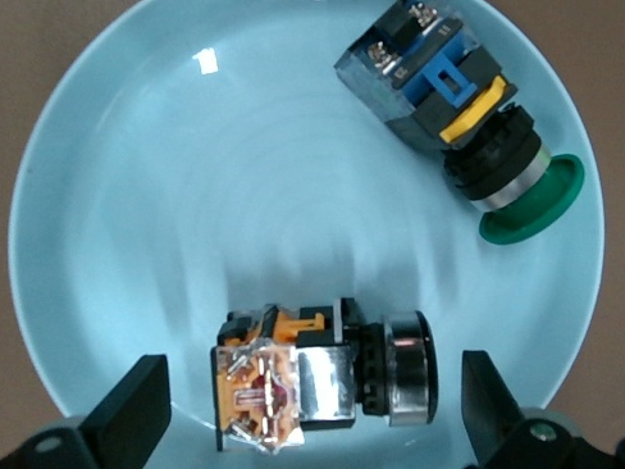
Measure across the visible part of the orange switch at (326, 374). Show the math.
Actual size ≈ 6.6 cm
Endpoints: (214, 384), (435, 365)
Apparent size = √((435 − 214)² + (384 − 365)²) = 222 px
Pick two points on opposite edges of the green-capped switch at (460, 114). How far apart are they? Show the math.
Actual size ≈ 7.7 cm
Endpoints: (377, 21), (555, 219)
Apparent size = √((555 − 377)² + (219 − 21)²) = 266 px
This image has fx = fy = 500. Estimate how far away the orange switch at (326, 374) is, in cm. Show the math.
Depth = focal length × actual size ÷ apparent size = 500 × 6.6 ÷ 222 = 14.9 cm
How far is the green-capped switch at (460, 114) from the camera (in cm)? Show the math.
Depth = focal length × actual size ÷ apparent size = 500 × 7.7 ÷ 266 = 14.5 cm
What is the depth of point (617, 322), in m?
0.192
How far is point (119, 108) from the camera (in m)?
0.157
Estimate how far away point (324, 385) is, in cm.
14.7
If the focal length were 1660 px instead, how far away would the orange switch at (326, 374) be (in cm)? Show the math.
Depth = focal length × actual size ÷ apparent size = 1660 × 6.6 ÷ 222 = 49.4 cm
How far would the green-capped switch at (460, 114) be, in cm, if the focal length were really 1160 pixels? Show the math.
Depth = focal length × actual size ÷ apparent size = 1160 × 7.7 ÷ 266 = 33.6 cm
